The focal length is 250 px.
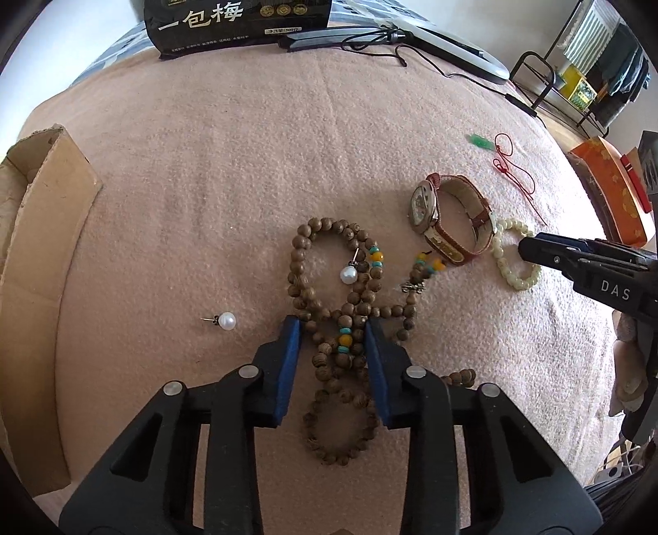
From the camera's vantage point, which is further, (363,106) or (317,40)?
(317,40)

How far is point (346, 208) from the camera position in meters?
0.148

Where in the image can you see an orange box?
(608, 193)

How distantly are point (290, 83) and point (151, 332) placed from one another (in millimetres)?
227

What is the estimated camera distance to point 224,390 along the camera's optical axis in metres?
0.065

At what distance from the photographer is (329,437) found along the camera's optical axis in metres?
0.101

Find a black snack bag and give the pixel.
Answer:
[238,20]

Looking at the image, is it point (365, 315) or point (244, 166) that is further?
point (244, 166)

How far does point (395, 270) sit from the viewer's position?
0.450ft

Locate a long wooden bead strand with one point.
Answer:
(304, 263)

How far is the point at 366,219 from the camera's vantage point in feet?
0.482

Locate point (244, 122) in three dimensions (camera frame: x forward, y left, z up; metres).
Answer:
(0.166, 0.066, 0.104)

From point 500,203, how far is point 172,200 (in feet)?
0.802

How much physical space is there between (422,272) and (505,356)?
3.27 inches

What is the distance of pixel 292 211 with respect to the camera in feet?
0.467

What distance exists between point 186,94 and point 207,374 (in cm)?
23.8

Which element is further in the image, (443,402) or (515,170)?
(515,170)

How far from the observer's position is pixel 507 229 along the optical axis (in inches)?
6.45

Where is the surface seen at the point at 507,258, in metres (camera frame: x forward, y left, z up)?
(0.152, -0.130, 0.001)

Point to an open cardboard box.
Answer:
(45,230)

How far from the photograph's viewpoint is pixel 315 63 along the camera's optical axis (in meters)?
0.216
